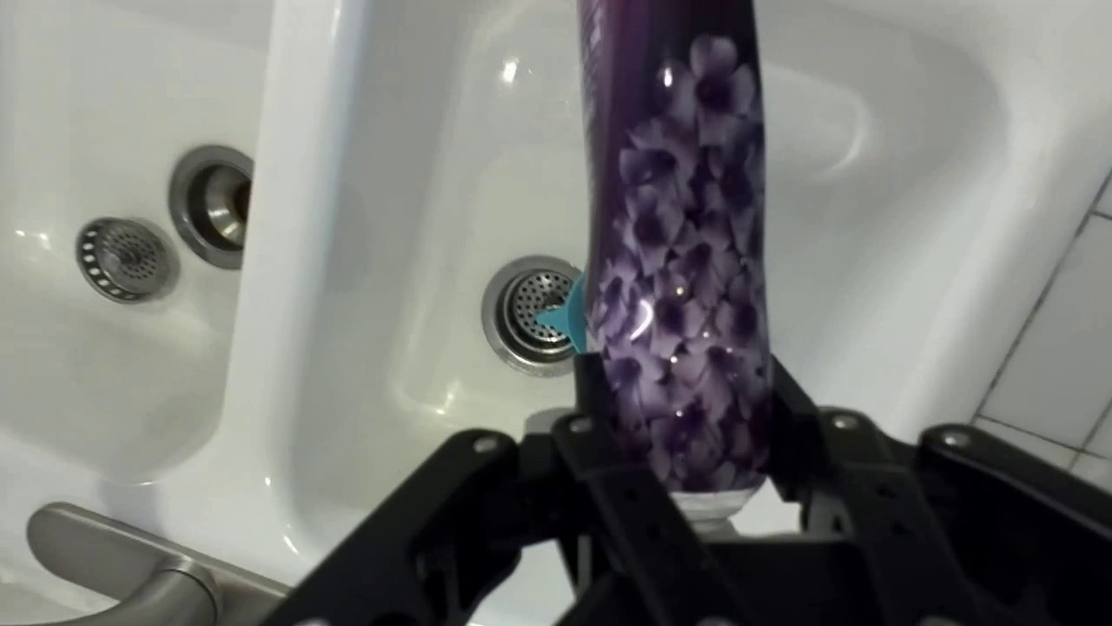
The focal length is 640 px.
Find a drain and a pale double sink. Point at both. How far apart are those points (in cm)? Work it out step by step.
Drain: pixel (208, 208), depth ≈ 59.3 cm
Pale double sink: pixel (433, 217), depth ≈ 54.9 cm
Gap across the image ≈ 21.9 cm
Depth gap = 59.3 − 54.9 = 4.4 cm
Total distance = √(gap across the image² + depth gap²) = √(21.9² + 4.4²) = 22.3 cm
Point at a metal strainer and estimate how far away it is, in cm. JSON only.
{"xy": [127, 262], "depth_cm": 59.4}
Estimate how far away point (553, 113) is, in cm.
51.0
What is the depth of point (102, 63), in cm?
56.9
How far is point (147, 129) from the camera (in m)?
0.581
